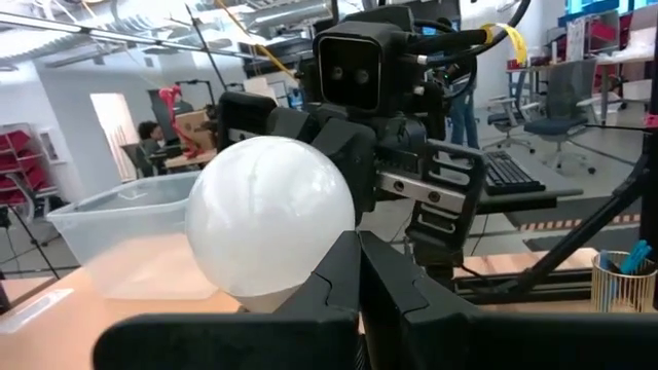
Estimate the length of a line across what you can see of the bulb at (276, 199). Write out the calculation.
Actual size ≈ 6.6 cm
Opposite edges: (206, 276), (320, 153)
Size in the image = sqrt((320 - 206)^2 + (276 - 153)^2) = 168 px
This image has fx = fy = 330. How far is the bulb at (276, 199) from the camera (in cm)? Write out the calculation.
Distance = focal length * actual size / size in the image = 330 * 6.6 / 168 = 13.0 cm
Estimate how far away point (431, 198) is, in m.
0.204
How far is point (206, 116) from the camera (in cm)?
260.8
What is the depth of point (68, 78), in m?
4.855
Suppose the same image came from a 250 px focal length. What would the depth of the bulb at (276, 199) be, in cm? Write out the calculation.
Distance = focal length * actual size / size in the image = 250 * 6.6 / 168 = 9.8 cm
